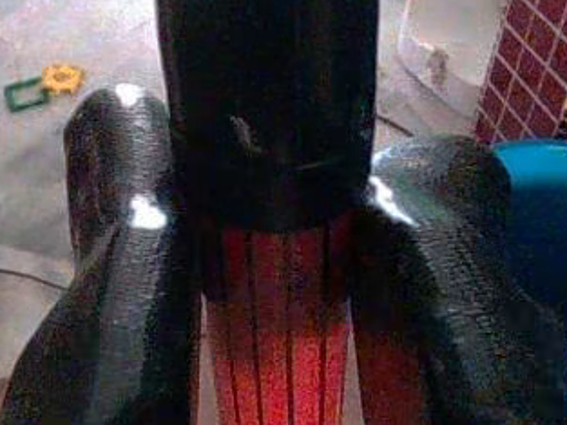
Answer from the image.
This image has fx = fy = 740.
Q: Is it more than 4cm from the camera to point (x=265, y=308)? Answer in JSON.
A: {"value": true}
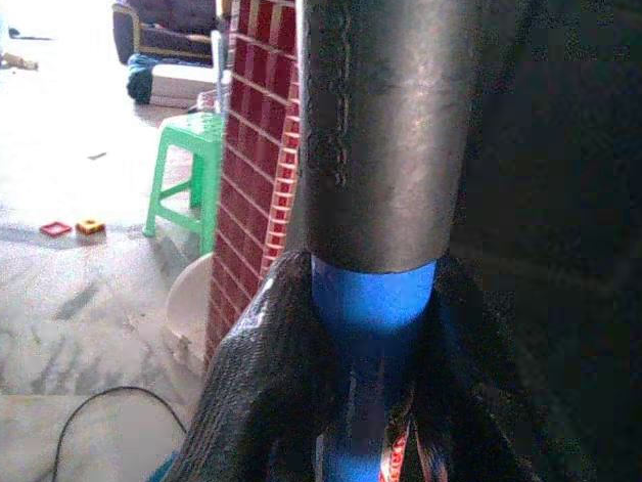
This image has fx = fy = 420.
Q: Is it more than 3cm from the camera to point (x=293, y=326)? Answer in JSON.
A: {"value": true}
